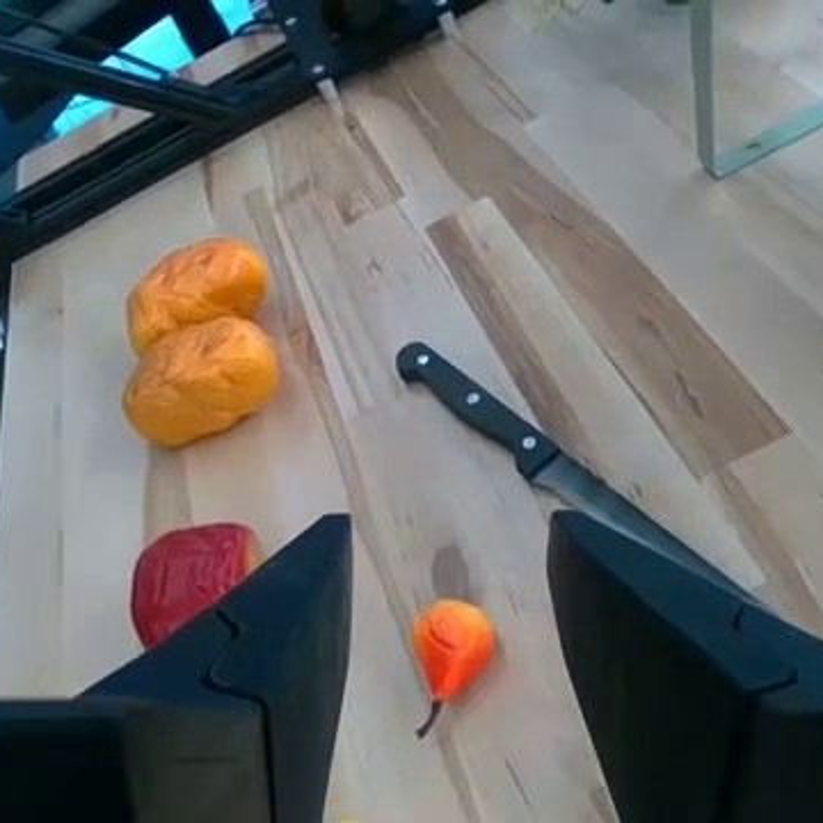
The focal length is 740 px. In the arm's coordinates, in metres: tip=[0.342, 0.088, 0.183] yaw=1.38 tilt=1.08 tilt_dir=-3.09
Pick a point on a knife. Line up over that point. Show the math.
Knife: at (552, 469)
Spot straight below the gripper: (661, 794)
Error right in the image ≈ -0.018 m
Error up in the image ≈ 0.130 m
Image right, in the arm's axes = (cos(yaw), sin(yaw)) = (cos(1.38), sin(1.38)) = (0.190, 0.982)
Image up, in the arm's axes = (-sin(yaw), cos(yaw)) = (-0.982, 0.190)
Move = error right × image right + error up × image up = -0.018 × (0.190, 0.982) + 0.130 × (-0.982, 0.190) = (-0.131, 0.007) m
Goal = tip + move = (0.342, 0.088) + (-0.131, 0.007) = (0.211, 0.095) m
Length of the move = √((-0.131)² + 0.007²) = 0.131 m
Lined up before moving (within 0.02 m)? 0.131 ≥ 0.02, so no
